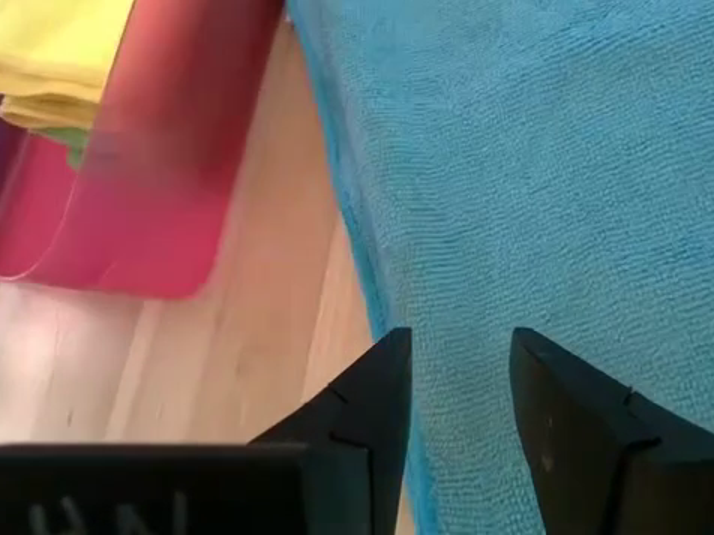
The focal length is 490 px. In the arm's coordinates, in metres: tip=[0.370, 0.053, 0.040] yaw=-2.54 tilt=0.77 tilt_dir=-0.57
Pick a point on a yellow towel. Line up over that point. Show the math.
Yellow towel: at (29, 47)
Going straight down, the gripper lands at: (504, 378)
Offset right in the picture ≈ -0.164 m
Offset up in the picture ≈ 0.127 m
Picture right, in the arm's axes = (cos(yaw), sin(yaw)) = (cos(-2.54), sin(-2.54)) = (-0.824, -0.566)
Picture up, in the arm's axes = (-sin(yaw), cos(yaw)) = (0.566, -0.824)
Move = offset right × picture right + offset up × picture up = -0.164 × (-0.824, -0.566) + 0.127 × (0.566, -0.824) = (0.207, -0.012) m
New position = tip + move = (0.370, 0.053) + (0.207, -0.012) = (0.577, 0.041) m
Distance to move = √(0.207² + (-0.012)²) = 0.207 m
Lined up before moving (within 0.02 m)? 0.207 ≥ 0.02, so no
